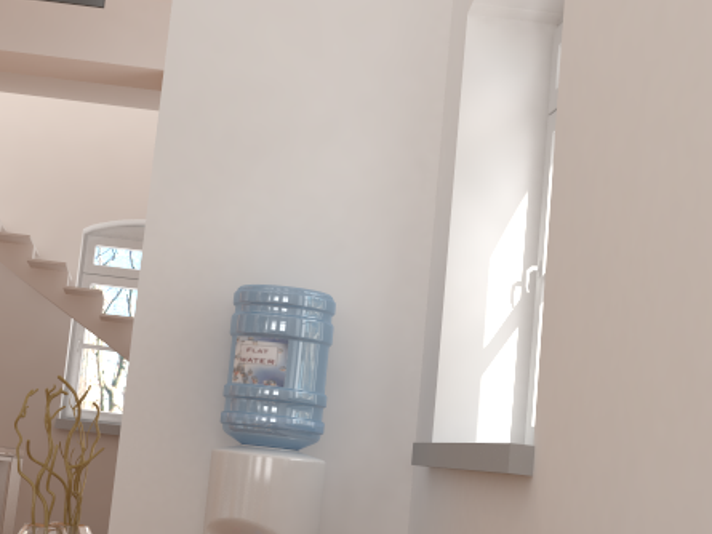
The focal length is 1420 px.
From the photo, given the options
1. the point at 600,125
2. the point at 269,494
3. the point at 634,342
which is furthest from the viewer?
the point at 269,494

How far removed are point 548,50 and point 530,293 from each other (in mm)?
931

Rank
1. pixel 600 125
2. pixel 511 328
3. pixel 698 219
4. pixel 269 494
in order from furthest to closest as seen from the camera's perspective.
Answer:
pixel 511 328, pixel 269 494, pixel 600 125, pixel 698 219

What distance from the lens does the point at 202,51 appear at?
219 inches

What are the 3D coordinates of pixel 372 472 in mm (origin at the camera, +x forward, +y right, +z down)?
(5461, 56, 777)

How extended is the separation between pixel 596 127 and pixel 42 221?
8.66 meters

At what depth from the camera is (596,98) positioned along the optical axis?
12.1ft

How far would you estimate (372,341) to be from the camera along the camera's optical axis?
5.52m

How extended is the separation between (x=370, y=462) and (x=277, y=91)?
4.86 feet

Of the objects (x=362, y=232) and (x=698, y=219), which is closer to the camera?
(x=698, y=219)

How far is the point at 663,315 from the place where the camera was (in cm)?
307

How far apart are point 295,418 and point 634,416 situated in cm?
202

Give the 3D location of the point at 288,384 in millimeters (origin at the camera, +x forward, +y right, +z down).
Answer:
(5020, -239, 413)

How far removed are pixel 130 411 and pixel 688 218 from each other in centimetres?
288

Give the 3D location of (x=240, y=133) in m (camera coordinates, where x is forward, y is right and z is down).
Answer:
(5.54, -0.45, -0.52)

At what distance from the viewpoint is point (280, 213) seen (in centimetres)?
553

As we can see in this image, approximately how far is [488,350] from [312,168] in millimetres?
990

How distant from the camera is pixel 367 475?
5.46m

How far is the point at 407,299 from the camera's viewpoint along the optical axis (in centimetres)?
556

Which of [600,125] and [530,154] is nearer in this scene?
[600,125]

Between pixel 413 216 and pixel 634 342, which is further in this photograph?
pixel 413 216

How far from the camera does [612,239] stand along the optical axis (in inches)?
136

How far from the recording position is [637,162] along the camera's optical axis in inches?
131
